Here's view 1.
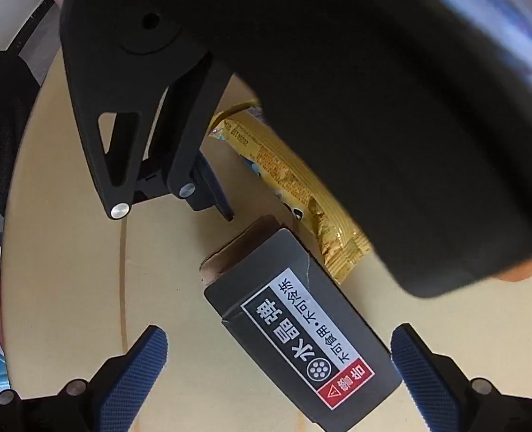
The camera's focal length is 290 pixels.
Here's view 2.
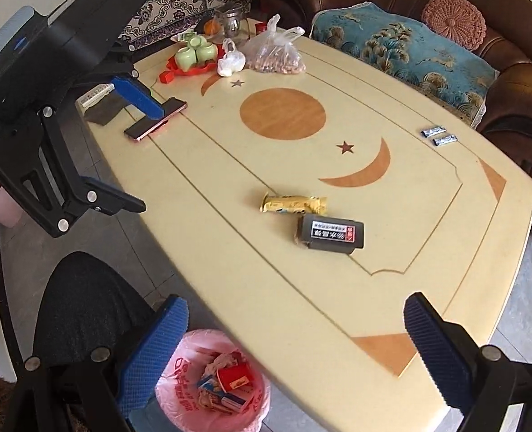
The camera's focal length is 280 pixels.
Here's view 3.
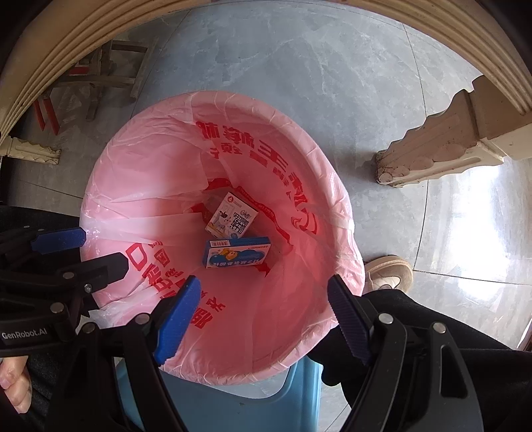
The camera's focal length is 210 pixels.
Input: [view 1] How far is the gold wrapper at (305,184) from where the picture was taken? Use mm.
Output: 128 mm
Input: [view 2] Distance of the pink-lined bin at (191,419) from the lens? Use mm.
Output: 485 mm
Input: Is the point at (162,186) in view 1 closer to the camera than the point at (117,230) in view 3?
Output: yes
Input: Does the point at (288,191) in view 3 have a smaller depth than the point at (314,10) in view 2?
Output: yes
